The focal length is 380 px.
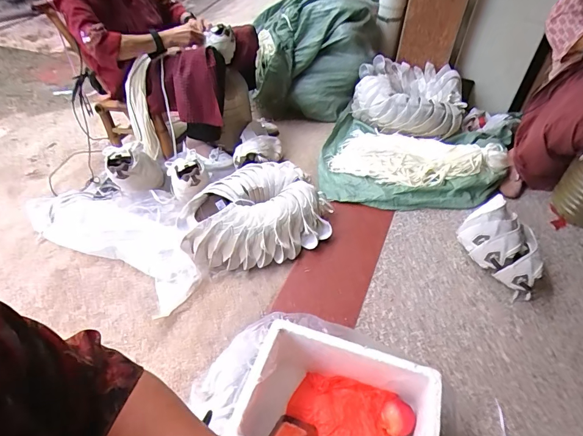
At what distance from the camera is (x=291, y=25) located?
1580 millimetres

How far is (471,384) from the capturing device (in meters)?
0.874

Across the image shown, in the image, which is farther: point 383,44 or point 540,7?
point 383,44

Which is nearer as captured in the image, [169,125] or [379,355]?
[379,355]

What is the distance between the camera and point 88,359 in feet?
0.918

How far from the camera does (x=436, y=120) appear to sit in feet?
4.622

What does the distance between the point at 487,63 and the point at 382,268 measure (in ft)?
3.257

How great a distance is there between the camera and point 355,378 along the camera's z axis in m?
0.821

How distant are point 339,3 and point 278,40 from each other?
11.41 inches

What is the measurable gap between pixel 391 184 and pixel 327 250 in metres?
0.375

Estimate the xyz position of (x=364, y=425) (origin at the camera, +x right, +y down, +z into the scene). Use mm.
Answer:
(149, 421, 780)

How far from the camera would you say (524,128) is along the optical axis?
4.224 ft

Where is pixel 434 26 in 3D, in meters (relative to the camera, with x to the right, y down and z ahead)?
(0.559, -0.750, 1.503)

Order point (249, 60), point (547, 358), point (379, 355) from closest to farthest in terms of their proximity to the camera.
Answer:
point (379, 355)
point (547, 358)
point (249, 60)

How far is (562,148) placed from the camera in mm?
1151

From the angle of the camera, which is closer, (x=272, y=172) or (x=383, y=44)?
(x=272, y=172)

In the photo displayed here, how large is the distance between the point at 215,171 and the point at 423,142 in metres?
0.841

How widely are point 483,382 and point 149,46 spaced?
1574 millimetres

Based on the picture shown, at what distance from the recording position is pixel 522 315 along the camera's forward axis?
0.998 metres

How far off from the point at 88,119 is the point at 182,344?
5.072ft

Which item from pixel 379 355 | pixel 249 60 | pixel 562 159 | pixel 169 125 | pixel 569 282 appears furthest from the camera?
pixel 169 125

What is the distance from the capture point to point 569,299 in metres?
1.031

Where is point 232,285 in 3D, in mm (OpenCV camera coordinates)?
(-171, 194, 1106)
